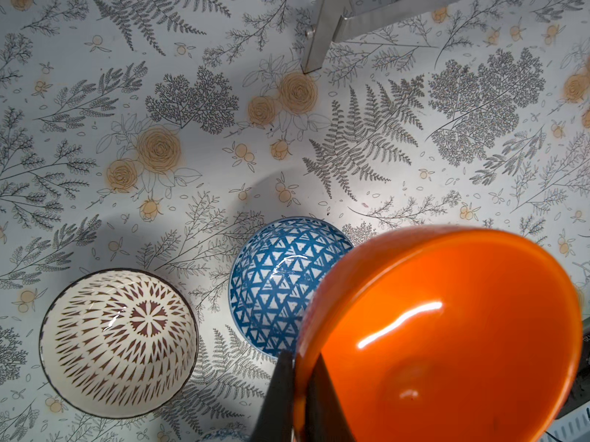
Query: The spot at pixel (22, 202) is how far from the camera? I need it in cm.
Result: 23.2cm.
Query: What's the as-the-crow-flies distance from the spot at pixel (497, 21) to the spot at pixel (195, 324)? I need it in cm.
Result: 42.3cm.
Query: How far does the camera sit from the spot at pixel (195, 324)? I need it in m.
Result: 0.201m.
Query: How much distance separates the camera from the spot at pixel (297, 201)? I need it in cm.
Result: 26.2cm.
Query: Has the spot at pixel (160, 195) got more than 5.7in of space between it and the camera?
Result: Yes.
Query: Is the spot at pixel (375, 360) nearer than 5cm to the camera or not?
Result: No.
